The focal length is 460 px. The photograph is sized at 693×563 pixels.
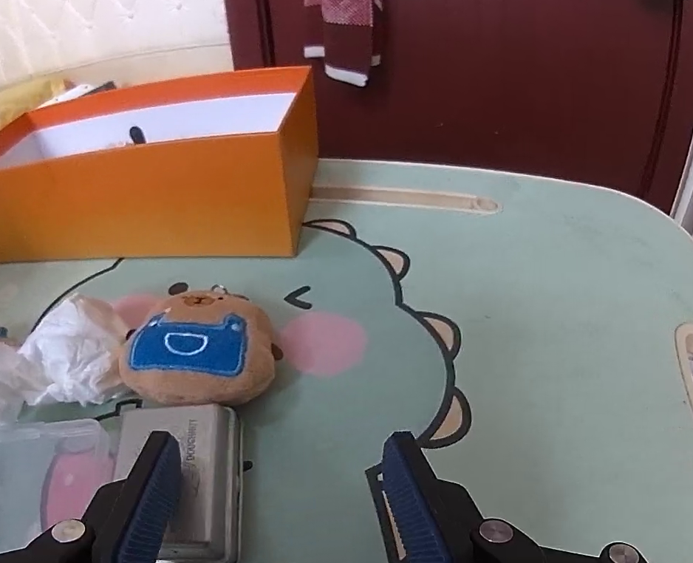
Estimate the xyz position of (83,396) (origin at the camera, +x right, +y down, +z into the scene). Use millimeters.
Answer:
(-90, 39, 134)

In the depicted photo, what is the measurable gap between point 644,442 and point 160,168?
0.765 feet

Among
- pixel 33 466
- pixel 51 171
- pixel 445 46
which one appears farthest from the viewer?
pixel 445 46

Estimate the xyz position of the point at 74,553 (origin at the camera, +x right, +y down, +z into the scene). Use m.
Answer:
(-0.045, 0.045, 0.056)

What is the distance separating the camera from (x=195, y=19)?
68.3 centimetres

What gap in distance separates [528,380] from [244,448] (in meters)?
0.110

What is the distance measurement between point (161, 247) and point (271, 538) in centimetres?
15.9

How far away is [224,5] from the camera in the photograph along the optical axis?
2.161 feet

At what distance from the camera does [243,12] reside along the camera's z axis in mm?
656

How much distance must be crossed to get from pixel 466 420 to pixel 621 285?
129 mm

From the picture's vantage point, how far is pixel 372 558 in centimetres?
11.4

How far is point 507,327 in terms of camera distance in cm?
18.7

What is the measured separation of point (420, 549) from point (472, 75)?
2.380 ft

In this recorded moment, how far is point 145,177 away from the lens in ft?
0.631

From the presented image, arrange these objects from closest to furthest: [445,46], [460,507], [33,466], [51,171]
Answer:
[460,507], [33,466], [51,171], [445,46]

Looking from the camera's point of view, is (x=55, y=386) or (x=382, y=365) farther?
(x=382, y=365)

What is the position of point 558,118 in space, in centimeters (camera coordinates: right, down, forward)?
(35.8, -27.3, 66.4)

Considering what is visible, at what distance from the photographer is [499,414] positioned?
154 mm

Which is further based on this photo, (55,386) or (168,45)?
(168,45)

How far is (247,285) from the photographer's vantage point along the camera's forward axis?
20.9 cm

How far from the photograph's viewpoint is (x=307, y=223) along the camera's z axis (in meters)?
0.248

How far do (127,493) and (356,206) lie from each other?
0.211 meters

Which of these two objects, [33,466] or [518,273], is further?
[518,273]
